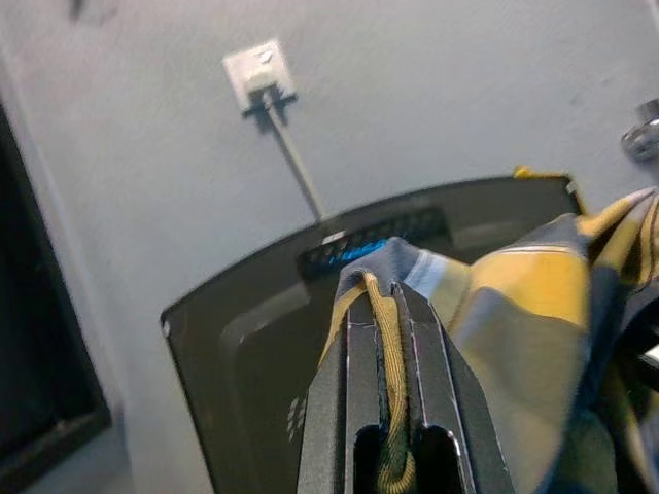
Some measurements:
<question>How far from the camera would you say the spot at pixel (165, 244) is (centimetres)? Round it. Don't use digits.</question>
<answer>fifty-eight centimetres</answer>
<question>Please report the distance between the lens and the spot at pixel (310, 108). In centimetres, please. Round it. Don't use digits.</question>
<answer>sixty centimetres</answer>
<question>Need depth of the spot at pixel (116, 199) from the camera. In centimetres, please. Round it. Don't use digits.</question>
<answer>fifty-eight centimetres</answer>
